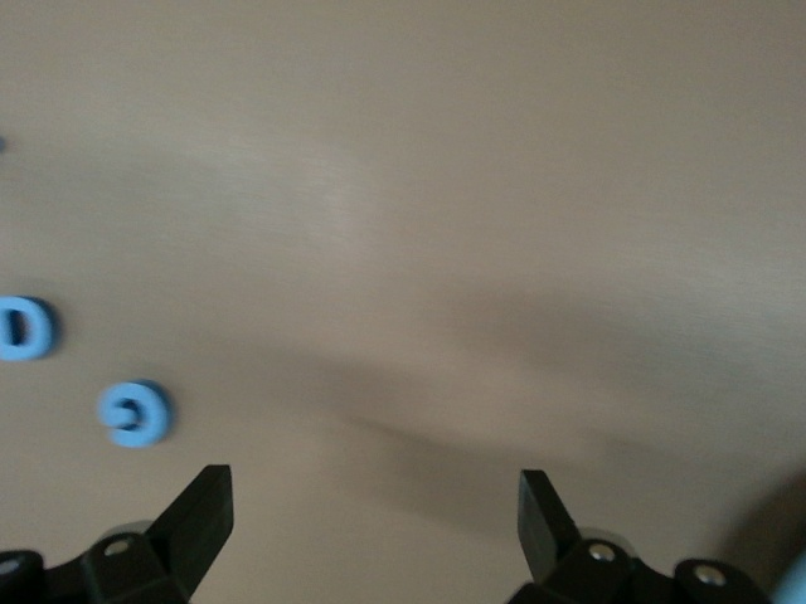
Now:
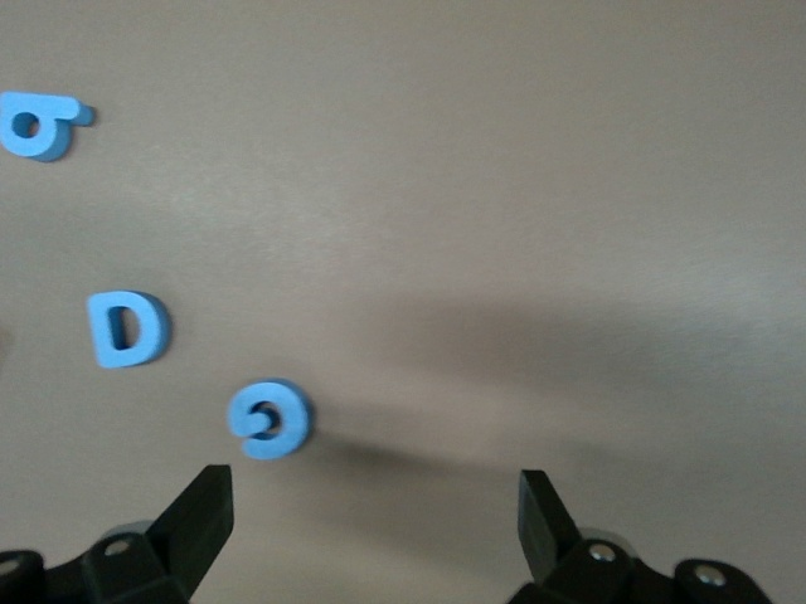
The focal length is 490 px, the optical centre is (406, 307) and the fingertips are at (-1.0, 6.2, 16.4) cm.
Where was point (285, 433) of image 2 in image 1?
[150, 426]
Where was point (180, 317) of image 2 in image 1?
[69, 321]
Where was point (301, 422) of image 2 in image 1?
[162, 417]
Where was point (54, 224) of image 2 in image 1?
out of view
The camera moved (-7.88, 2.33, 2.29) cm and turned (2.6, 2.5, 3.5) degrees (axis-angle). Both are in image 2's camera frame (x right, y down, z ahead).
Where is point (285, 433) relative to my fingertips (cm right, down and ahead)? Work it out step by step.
In image 1: (150, 426)
Lens distortion: small
Without the rotation = (150, 426) rotated by (-2.6, -2.5, -3.5) degrees = (127, 470)
Shift in x = 127 − 285 = -158 px
Pixels from centre = 127 − 406 = -279 px
Depth = (focal length × move right − pixels from centre × move ahead) / shift = (490 × (-7.88) − (-279) × 2.29) / (-158) = (-3861.2 − (-638.91)) / (-158) = -3222.29 / (-158) = 20.4 cm
Right of the camera = (x − centre x) × depth / focal length = (285 − 406) × 20.4 / 490 = -5.0 cm
Down from the camera = (y − centre y) × depth / focal length = (433 − 307) × 20.4 / 490 = 5.2 cm
Offset = (right, down, depth) − fingertips = (-5.0, 5.2, 20.4) − (-1.0, 6.2, 16.4) = (-4.0, -1.0, 4.0) cm
Between the fingers? no
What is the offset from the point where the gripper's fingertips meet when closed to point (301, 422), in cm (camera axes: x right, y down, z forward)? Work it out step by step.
In image 1: (162, 417)
Lens distortion: small
Without the rotation = (162, 417) rotated by (-2.6, -2.5, -3.5) degrees = (140, 459)
Shift in x = 140 − 301 = -161 px
Pixels from centre = 140 − 406 = -266 px
Depth = (focal length × move right − pixels from centre × move ahead) / shift = (490 × (-7.88) − (-266) × 2.29) / (-161) = (-3861.2 − (-609.14)) / (-161) = -3252.06 / (-161) = 20.2 cm
Right of the camera = (x − centre x) × depth / focal length = (301 − 406) × 20.2 / 490 = -4.3 cm
Down from the camera = (y − centre y) × depth / focal length = (422 − 307) × 20.2 / 490 = 4.7 cm
Offset = (right, down, depth) − fingertips = (-4.3, 4.7, 20.2) − (-1.0, 6.2, 16.4) = (-3.3, -1.5, 3.8) cm
Between the fingers? no
